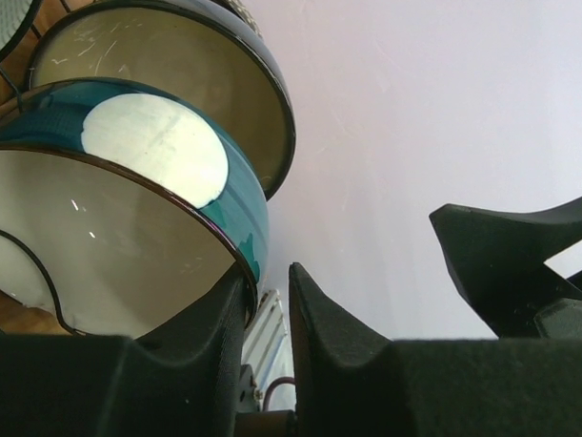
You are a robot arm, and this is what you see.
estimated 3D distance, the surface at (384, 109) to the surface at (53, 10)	0.449 meters
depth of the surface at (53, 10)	0.230 meters
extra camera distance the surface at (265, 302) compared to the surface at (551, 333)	0.443 meters
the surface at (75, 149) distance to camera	0.100 meters
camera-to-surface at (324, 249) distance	0.633 meters
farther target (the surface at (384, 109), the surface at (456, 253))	the surface at (384, 109)
